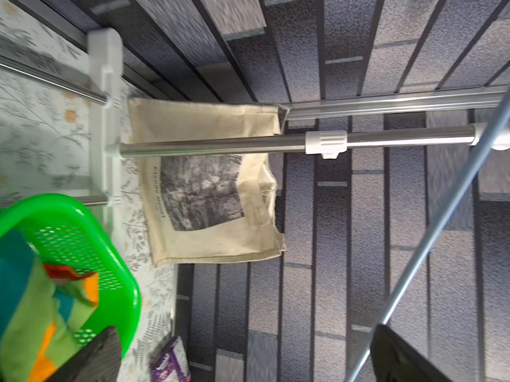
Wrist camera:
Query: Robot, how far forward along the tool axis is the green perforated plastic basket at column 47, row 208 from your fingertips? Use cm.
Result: 18.4 cm
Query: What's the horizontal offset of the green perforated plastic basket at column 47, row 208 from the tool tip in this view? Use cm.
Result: 21.8 cm to the left
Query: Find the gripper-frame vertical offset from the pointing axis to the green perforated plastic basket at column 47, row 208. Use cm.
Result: 5.6 cm down
